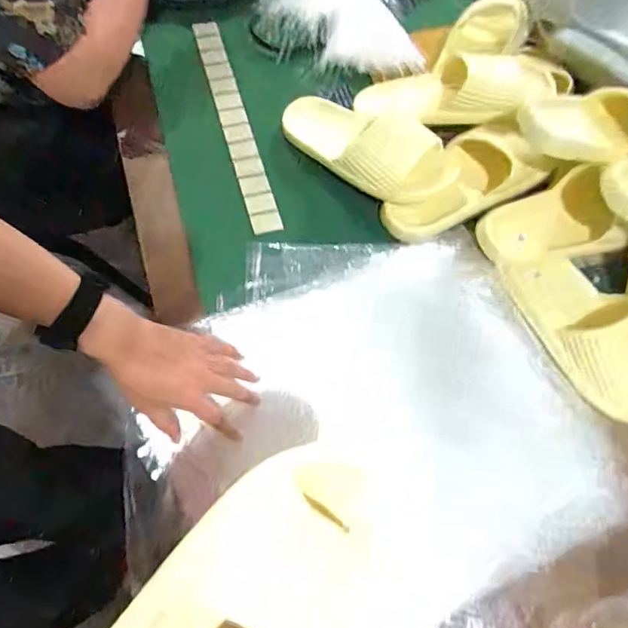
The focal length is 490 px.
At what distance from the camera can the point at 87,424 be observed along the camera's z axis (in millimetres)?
1181

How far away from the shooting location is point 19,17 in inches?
19.48

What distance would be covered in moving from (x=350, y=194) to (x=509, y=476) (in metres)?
0.378

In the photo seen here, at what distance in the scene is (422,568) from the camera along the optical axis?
0.499 m

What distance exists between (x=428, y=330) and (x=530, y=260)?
0.155 meters

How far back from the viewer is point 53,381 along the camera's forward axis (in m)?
1.160

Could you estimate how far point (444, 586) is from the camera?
19.53 inches

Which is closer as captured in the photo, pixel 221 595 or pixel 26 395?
pixel 221 595

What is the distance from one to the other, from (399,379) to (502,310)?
0.466ft

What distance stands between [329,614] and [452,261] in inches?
14.61

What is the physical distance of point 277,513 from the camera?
1.039ft

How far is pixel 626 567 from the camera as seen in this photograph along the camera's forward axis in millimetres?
515

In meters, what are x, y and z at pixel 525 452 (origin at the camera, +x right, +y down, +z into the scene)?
(0.211, 0.140, 0.526)

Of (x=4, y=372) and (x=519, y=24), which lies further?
(x=4, y=372)

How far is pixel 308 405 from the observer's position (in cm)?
52.0

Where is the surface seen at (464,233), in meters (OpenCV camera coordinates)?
(0.175, -0.097, 0.602)

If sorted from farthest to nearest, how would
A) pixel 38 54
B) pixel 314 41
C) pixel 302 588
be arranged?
pixel 314 41
pixel 38 54
pixel 302 588

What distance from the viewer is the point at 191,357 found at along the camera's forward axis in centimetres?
44.6

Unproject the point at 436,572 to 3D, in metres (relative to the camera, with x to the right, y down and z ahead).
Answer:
(0.117, 0.251, 0.499)

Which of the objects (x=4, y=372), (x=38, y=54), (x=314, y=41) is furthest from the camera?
(x=4, y=372)

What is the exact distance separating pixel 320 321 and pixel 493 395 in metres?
0.196

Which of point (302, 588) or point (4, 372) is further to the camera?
point (4, 372)

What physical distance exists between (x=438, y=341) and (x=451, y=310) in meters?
0.037
